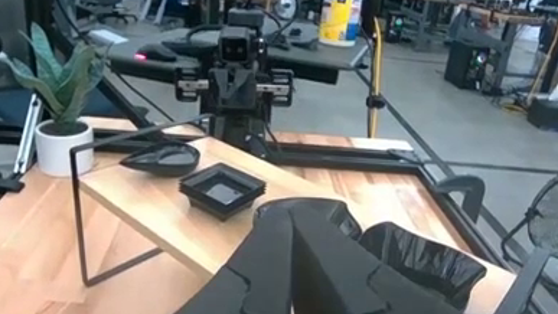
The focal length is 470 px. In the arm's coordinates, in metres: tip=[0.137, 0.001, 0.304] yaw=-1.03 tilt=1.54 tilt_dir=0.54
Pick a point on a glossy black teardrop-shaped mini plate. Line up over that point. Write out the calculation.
Glossy black teardrop-shaped mini plate: pixel (169, 159)
Spot straight below the gripper: below the picture
Error right in the picture ≈ -0.082 m
Error up in the picture ≈ 0.371 m
Picture right, in the arm's axes = (cos(yaw), sin(yaw)) = (cos(-1.03), sin(-1.03)) = (0.515, -0.857)
Picture up, in the arm's axes = (-sin(yaw), cos(yaw)) = (0.857, 0.515)
Move = error right · picture right + error up · picture up = -0.082 · (0.515, -0.857) + 0.371 · (0.857, 0.515) = (0.276, 0.261) m
Target = tip + move = (0.137, 0.001) + (0.276, 0.261) = (0.413, 0.262) m
Distance to move = √(0.276² + 0.261²) = 0.380 m
Already lined up (within 0.02 m)? 0.380 ≥ 0.02, so no
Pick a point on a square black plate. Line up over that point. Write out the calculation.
Square black plate: pixel (219, 187)
Spot straight below the gripper: below the picture
Error right in the picture ≈ -0.024 m
Error up in the picture ≈ 0.316 m
Picture right, in the arm's axes = (cos(yaw), sin(yaw)) = (cos(-1.03), sin(-1.03)) = (0.515, -0.857)
Picture up, in the arm's axes = (-sin(yaw), cos(yaw)) = (0.857, 0.515)
Move = error right · picture right + error up · picture up = -0.024 · (0.515, -0.857) + 0.316 · (0.857, 0.515) = (0.258, 0.183) m
Target = tip + move = (0.137, 0.001) + (0.258, 0.183) = (0.395, 0.184) m
Distance to move = √(0.258² + 0.183²) = 0.316 m
Already lined up (within 0.02 m)? 0.316 ≥ 0.02, so no
